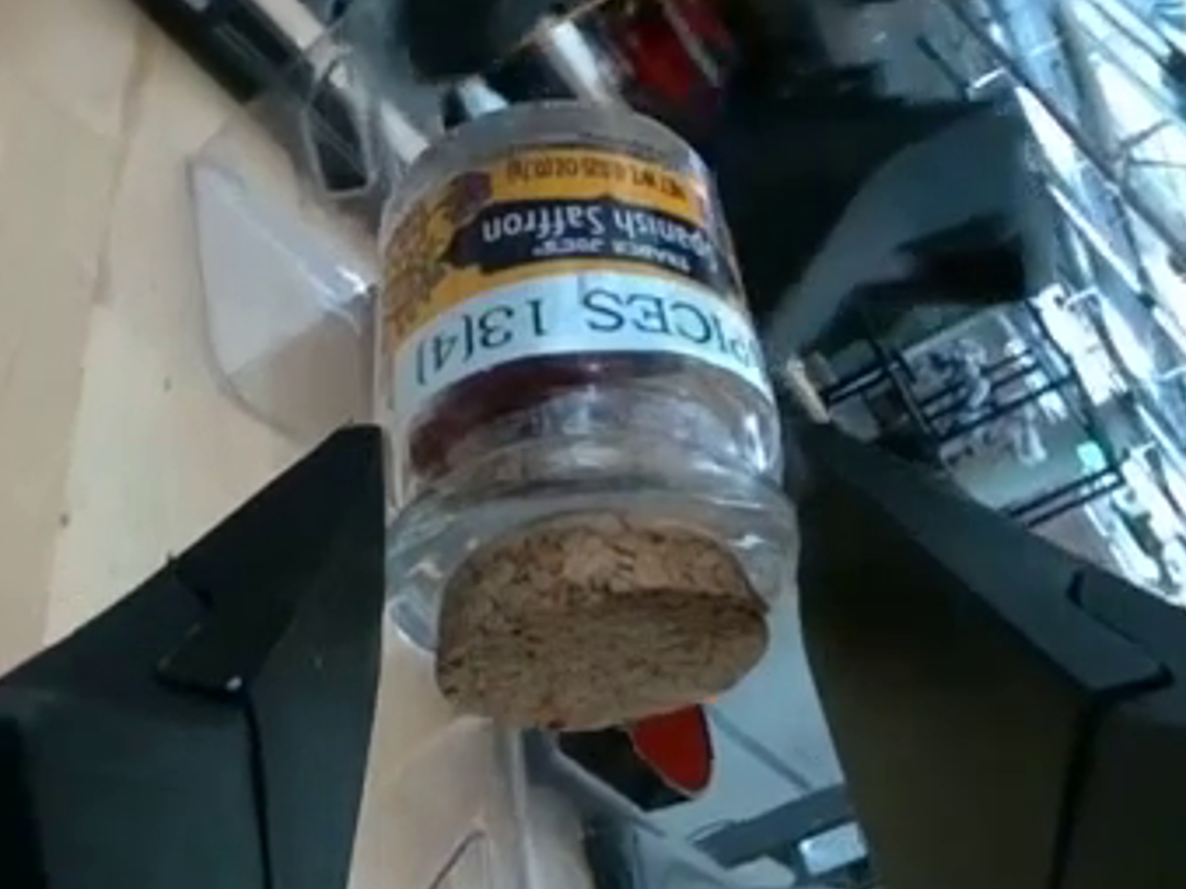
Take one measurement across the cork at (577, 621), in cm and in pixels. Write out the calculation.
Physical span ~ 2.7 cm
Opposite edges: (439, 621), (764, 621)
Span in the image = 764 - 439 = 325 px
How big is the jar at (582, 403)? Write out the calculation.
Physical span ~ 5.8 cm
Opposite edges: (564, 101), (599, 678)
Span in the image = sqrt((599 - 564)**2 + (678 - 101)**2) = 578 px
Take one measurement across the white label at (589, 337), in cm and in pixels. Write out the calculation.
Physical span ~ 3.4 cm
Opposite edges: (396, 354), (751, 323)
Span in the image = sqrt((751 - 396)**2 + (354 - 323)**2) = 356 px
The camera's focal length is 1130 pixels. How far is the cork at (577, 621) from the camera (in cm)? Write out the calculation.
Distance = focal length * physical span / span in the image = 1130 * 2.7 / 325 = 9.4 cm
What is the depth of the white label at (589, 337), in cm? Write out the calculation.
Distance = focal length * physical span / span in the image = 1130 * 3.4 / 356 = 10.8 cm
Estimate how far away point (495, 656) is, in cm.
9.5
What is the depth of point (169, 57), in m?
0.55
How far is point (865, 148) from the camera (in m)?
0.17
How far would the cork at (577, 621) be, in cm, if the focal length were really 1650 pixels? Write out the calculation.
Distance = focal length * physical span / span in the image = 1650 * 2.7 / 325 = 13.7 cm
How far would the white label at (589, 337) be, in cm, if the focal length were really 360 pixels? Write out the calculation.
Distance = focal length * physical span / span in the image = 360 * 3.4 / 356 = 3.4 cm
